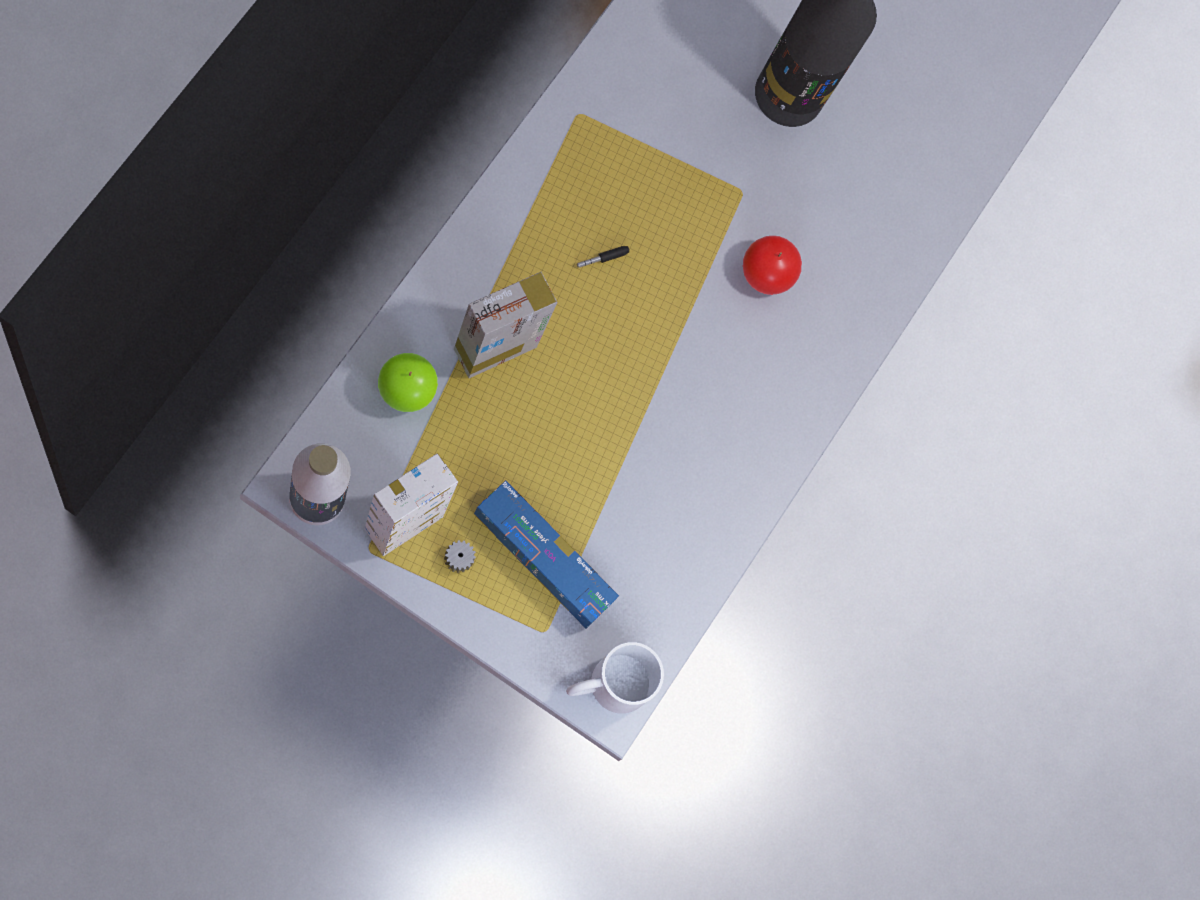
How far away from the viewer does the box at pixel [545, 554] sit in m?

2.44

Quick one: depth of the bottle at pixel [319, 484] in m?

2.30

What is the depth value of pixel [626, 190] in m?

2.61

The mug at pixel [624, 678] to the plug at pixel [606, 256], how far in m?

0.50

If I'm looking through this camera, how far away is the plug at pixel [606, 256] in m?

2.57

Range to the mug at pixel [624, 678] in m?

2.46

